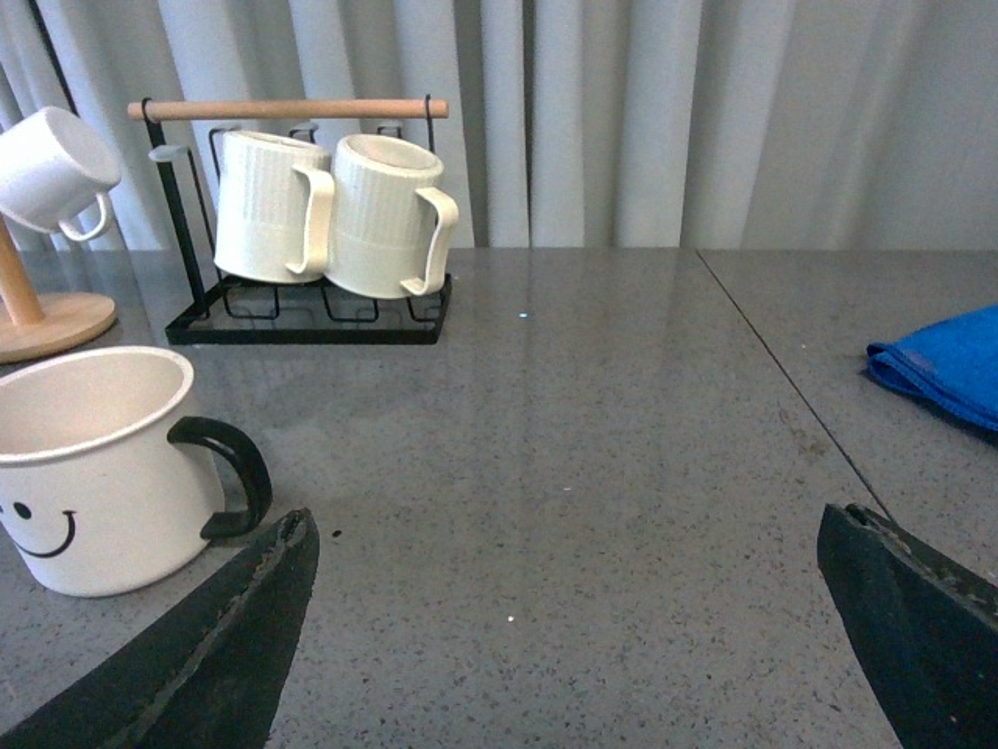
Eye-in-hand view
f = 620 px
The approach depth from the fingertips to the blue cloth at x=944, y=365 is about 11.0 in.
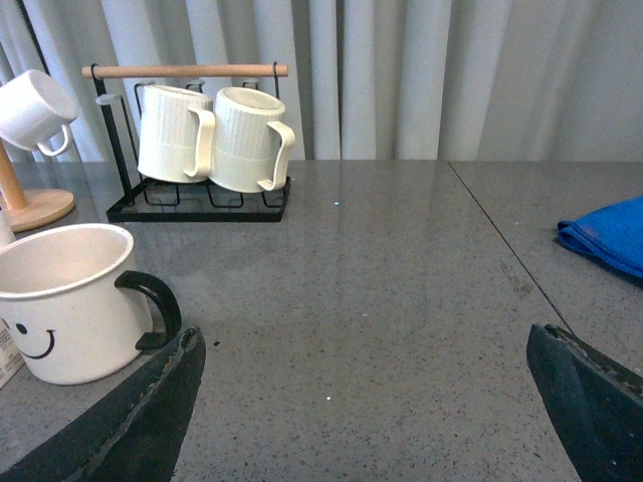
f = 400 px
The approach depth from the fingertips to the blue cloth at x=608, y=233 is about 11.1 in.
